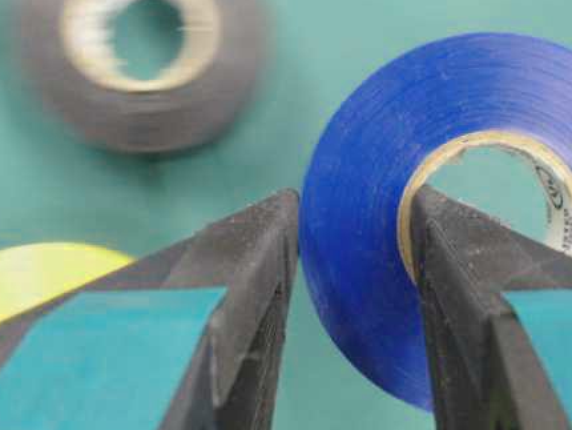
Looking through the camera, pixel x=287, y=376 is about 9.6 inches away.
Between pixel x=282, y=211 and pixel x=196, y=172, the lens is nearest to pixel x=282, y=211.
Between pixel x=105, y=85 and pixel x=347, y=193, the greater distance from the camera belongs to pixel x=105, y=85.
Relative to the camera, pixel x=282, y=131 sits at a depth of 9.9 inches.
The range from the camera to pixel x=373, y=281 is 6.2 inches.
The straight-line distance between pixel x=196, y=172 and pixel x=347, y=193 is 4.0 inches.
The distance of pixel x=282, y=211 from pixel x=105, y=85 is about 4.5 inches.
